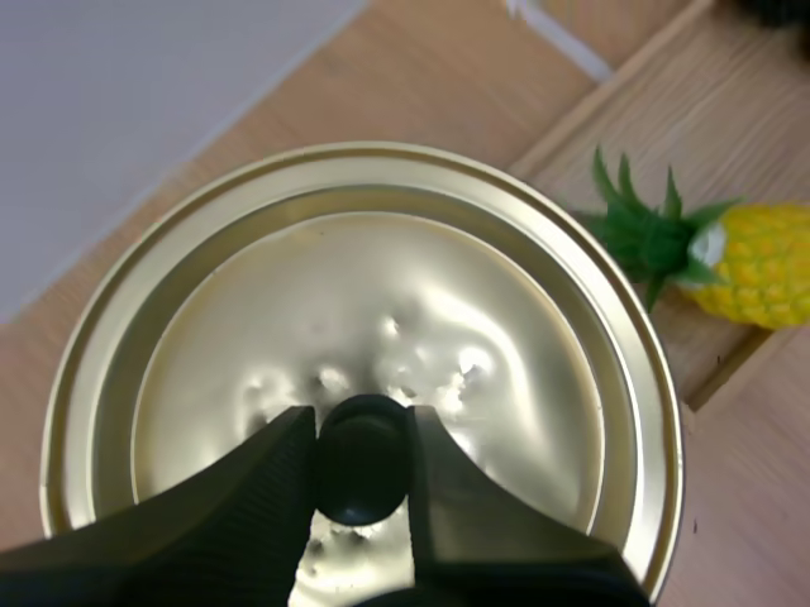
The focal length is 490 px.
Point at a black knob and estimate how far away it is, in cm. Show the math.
Pixel: (362, 478)
Edge pixels: (362, 395), (362, 526)
Size in pixels = 526 − 395 = 131 px
Real size ≈ 3.1 cm
Depth = focal length × real size ÷ size in pixels = 490 × 3.1 ÷ 131 = 11.6 cm
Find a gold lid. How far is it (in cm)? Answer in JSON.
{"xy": [380, 304], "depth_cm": 15.0}
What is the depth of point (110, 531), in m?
0.065
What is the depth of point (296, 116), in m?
0.326
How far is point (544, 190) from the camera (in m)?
0.295
